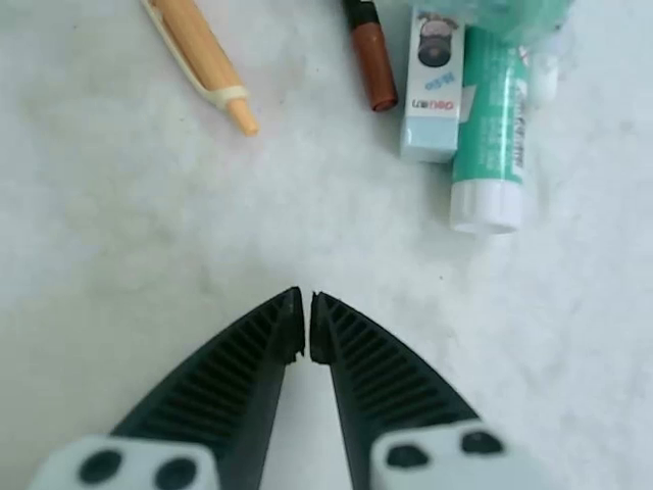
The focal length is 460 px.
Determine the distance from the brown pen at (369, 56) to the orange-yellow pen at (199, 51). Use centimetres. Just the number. 4.9
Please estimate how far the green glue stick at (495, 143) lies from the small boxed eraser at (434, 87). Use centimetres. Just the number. 2.3
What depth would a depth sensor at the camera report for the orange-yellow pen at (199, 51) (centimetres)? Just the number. 13.3
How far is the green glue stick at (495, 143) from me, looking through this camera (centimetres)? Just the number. 12.0
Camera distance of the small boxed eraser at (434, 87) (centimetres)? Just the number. 12.5
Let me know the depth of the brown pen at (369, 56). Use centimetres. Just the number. 13.5
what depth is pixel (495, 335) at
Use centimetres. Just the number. 13.2
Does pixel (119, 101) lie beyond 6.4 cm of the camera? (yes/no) Yes.
